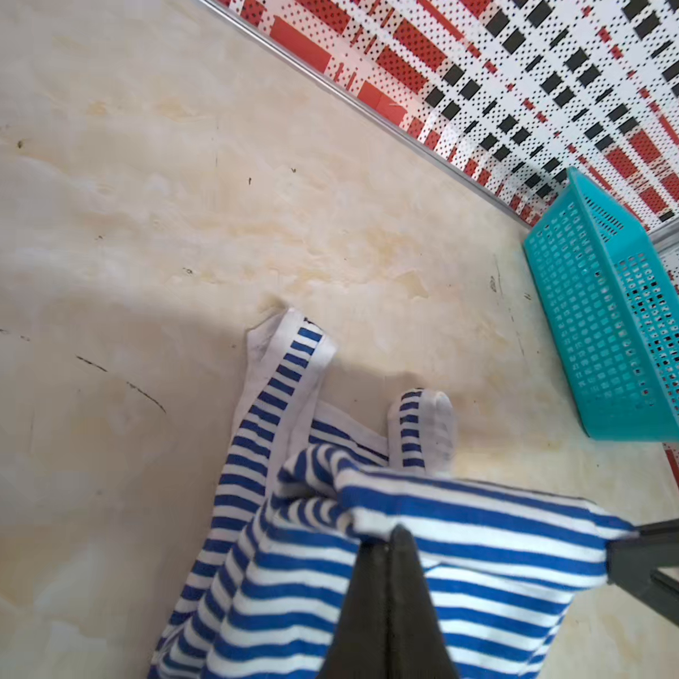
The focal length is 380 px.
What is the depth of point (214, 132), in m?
0.29
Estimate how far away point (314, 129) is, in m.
0.37
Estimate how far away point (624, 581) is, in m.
0.16
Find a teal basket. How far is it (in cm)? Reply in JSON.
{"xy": [647, 390], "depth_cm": 39.8}
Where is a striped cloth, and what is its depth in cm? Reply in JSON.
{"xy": [511, 548], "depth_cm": 11.7}
